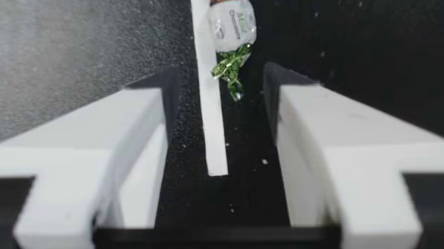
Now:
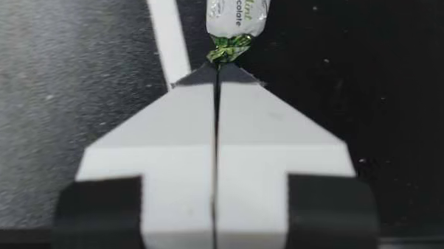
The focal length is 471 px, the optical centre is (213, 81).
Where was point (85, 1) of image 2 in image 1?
out of view
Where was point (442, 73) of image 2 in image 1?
[410, 68]
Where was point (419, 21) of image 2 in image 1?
[394, 27]
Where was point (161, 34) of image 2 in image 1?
[197, 17]
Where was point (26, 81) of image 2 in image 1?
[84, 45]
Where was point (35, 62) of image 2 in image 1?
[93, 30]
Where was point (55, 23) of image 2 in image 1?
[115, 1]
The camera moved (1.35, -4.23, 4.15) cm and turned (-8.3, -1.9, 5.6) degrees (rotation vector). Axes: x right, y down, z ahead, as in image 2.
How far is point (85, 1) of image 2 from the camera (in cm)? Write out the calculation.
In image 1: out of view, so can't triangulate
Depth ≈ 16.6 cm
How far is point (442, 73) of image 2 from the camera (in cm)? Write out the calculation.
In image 1: (410, 68)
Lens distortion: small
With the camera's turn undone = (410, 68) rotated by (8.3, 1.9, -5.6) degrees = (427, -22)
Parallax in y = -22 - 73 = -95 px
Pixels from centre = -22 - 81 = -103 px
Depth = (focal length · move down - pixels from centre · move ahead) / parallax = (471 · (-4.23) - (-103) · 4.15) / (-95) = (-1992.33 - (-427.45)) / (-95) = -1564.88 / (-95) = 16.5 cm
